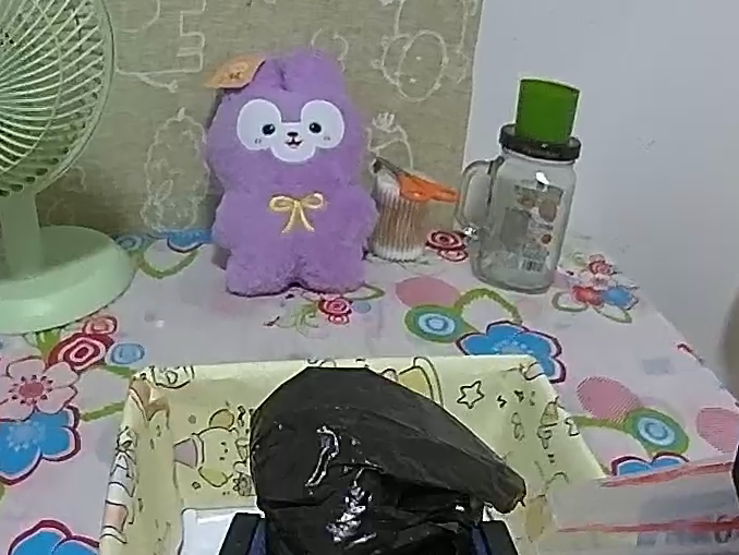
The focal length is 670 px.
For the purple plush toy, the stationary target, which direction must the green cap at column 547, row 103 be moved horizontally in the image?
left
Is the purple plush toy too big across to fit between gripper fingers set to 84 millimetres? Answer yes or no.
Yes
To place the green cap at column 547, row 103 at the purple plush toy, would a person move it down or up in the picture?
down
